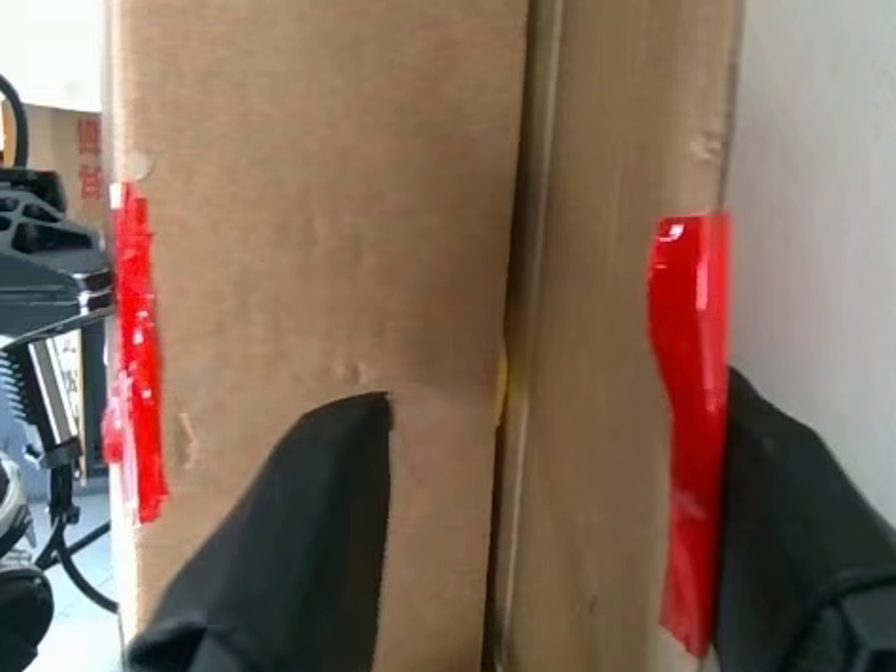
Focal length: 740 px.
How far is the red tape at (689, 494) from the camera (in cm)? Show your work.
Physical size ≈ 4.3 cm
Edges: (689, 218), (689, 650)
Apparent size = 650 - 218 = 432 px
Distance = focal length · physical size / apparent size = 740 · 4.3 / 432 = 7.4 cm
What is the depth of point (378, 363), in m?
0.118
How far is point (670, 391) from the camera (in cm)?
7.3
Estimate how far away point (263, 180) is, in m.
0.101
